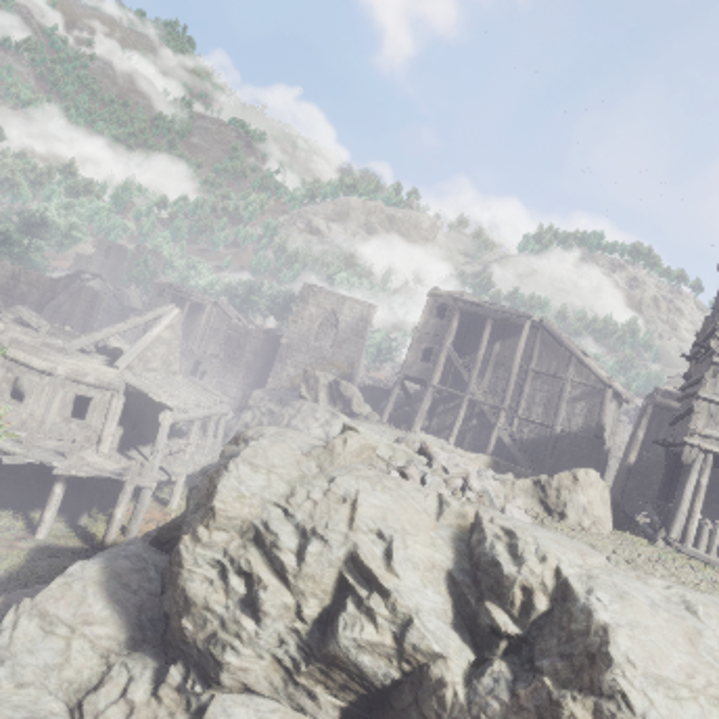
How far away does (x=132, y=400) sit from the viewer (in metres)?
29.0

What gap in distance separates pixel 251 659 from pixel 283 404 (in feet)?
90.1

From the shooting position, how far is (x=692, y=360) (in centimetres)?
2057

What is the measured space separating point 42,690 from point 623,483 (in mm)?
22365

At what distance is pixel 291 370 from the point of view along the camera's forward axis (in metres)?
53.2

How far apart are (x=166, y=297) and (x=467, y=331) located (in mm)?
47074

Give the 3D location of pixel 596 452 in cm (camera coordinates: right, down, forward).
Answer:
(1314, 506, 3620)

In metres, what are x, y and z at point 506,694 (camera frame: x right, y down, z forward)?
(2.22, 4.86, 10.21)

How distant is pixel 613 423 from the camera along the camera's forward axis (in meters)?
38.6

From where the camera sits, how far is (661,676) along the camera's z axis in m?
9.41

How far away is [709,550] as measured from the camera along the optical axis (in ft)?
55.3

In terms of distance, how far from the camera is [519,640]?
11.0 metres

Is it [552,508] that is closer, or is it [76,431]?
[552,508]

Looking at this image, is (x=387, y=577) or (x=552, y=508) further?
(x=552, y=508)

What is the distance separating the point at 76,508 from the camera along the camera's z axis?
26.9 metres

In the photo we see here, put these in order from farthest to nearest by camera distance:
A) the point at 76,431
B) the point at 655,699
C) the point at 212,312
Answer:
the point at 212,312, the point at 76,431, the point at 655,699

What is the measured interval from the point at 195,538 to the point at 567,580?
681 centimetres

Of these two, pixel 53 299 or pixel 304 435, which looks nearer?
pixel 304 435

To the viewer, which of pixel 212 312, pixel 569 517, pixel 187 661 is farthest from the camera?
pixel 212 312

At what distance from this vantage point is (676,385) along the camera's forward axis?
28150 millimetres

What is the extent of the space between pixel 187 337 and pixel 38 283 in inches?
1104

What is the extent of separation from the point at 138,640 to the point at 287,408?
984 inches

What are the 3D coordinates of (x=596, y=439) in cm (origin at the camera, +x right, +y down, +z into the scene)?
(1320, 440, 3627)
